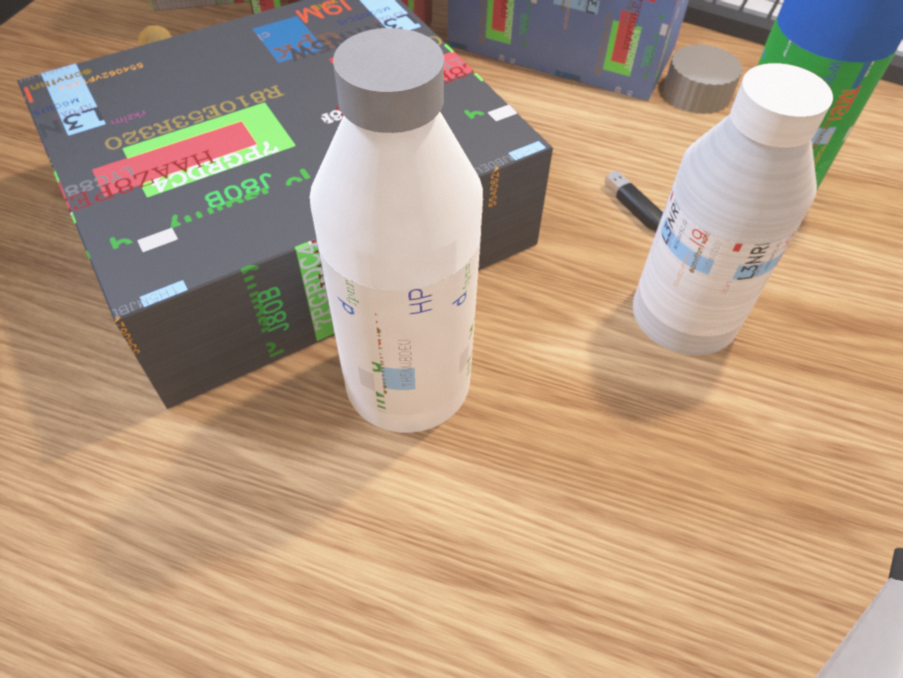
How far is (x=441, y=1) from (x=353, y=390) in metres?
0.34

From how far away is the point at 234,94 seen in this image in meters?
0.34

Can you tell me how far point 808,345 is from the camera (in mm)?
336

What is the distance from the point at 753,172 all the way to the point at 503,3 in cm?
24.6

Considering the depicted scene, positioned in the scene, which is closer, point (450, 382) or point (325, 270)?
point (325, 270)

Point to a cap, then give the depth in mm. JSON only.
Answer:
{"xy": [702, 79], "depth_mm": 425}

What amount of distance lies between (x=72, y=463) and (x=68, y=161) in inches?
5.08

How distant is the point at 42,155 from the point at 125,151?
0.432 feet

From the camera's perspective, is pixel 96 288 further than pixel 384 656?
Yes

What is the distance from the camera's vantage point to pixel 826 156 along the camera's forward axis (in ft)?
1.14

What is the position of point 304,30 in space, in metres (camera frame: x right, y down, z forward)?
(-0.077, -0.161, 0.371)

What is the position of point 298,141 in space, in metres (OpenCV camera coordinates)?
(-0.068, -0.088, 0.318)

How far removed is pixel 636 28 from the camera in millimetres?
414

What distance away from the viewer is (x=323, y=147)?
0.32 m

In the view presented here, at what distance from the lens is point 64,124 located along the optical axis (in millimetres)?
323

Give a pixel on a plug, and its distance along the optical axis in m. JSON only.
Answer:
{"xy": [634, 200], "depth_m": 0.379}

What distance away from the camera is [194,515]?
28.2 centimetres

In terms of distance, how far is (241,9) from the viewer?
0.50 meters

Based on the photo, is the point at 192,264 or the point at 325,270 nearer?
the point at 325,270
